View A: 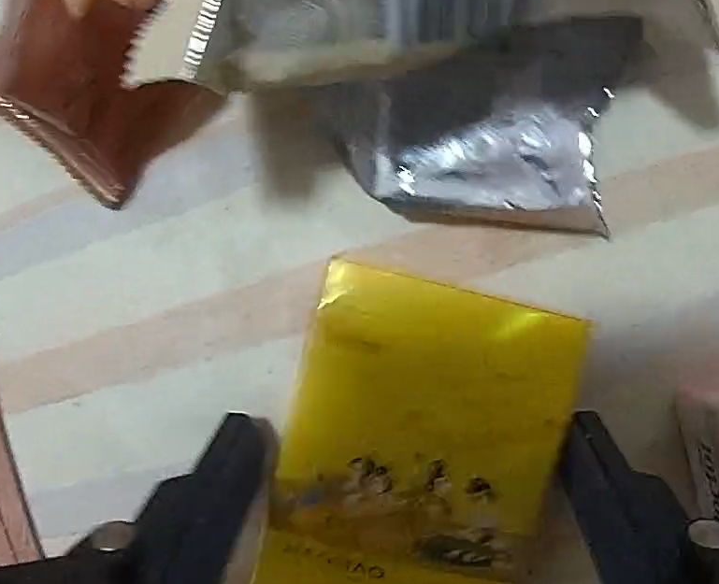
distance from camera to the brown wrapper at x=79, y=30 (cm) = 10
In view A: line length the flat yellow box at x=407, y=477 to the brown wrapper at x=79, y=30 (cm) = 11
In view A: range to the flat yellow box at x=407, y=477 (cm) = 11
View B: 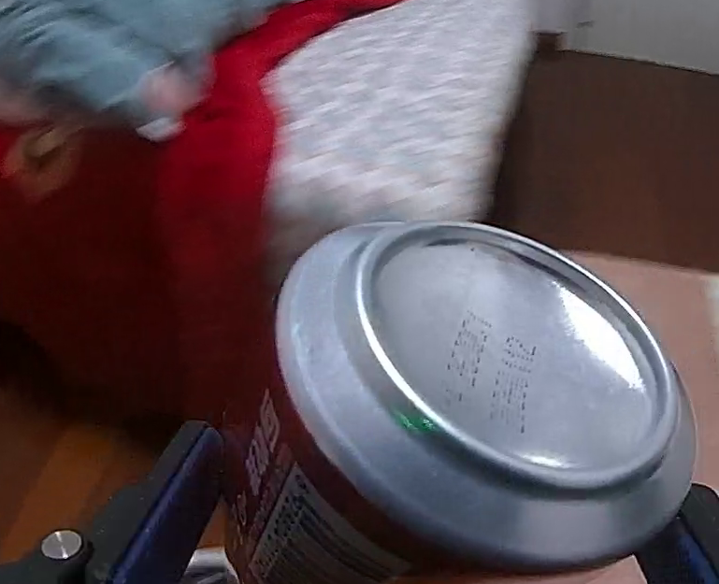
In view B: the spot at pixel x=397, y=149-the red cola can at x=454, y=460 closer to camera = red cola can at x=454, y=460
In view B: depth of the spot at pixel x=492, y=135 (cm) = 70
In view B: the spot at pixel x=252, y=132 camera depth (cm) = 62
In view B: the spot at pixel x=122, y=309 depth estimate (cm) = 72
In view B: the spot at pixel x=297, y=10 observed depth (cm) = 107
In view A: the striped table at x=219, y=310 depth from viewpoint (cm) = 12
